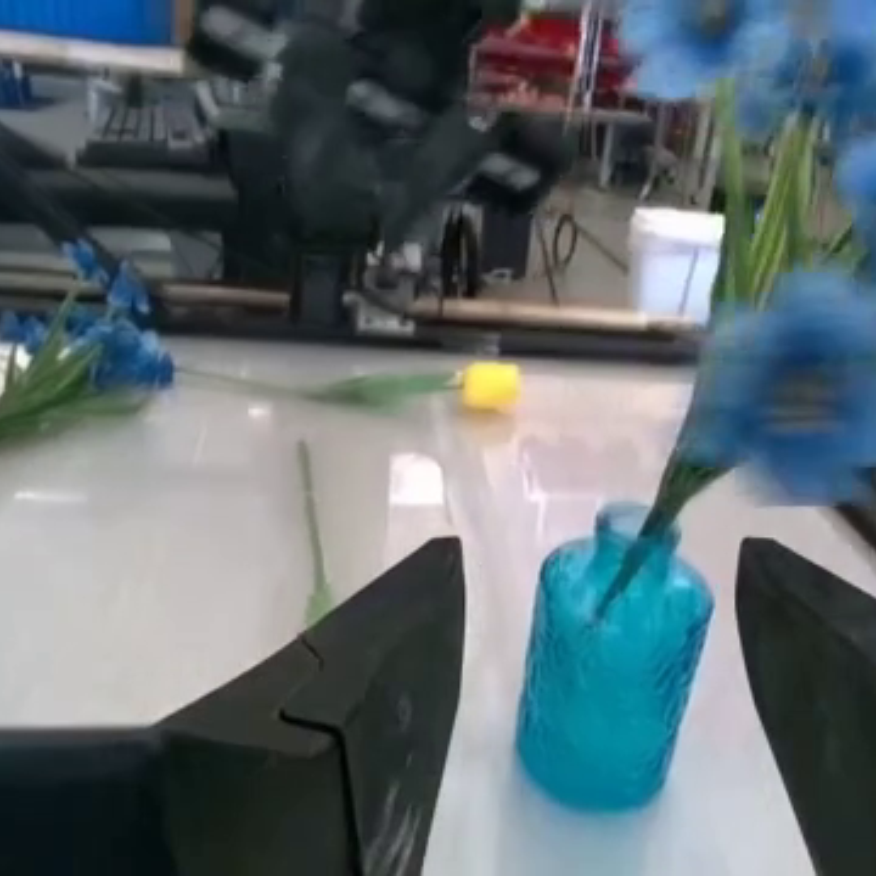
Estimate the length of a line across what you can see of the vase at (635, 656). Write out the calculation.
Real size ≈ 6.1 cm
Endpoints: (528, 640), (696, 666)
Apparent size = √((696 - 528)² + (666 - 640)²) = 170 px
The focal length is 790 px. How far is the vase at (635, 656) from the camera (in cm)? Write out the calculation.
Distance from the camera = focal length · real size / apparent size = 790 · 6.1 / 170 = 28.3 cm
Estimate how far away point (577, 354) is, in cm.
74.2
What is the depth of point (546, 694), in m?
0.286
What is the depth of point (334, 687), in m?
0.065
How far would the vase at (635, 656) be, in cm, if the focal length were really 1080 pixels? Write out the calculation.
Distance from the camera = focal length · real size / apparent size = 1080 · 6.1 / 170 = 38.8 cm
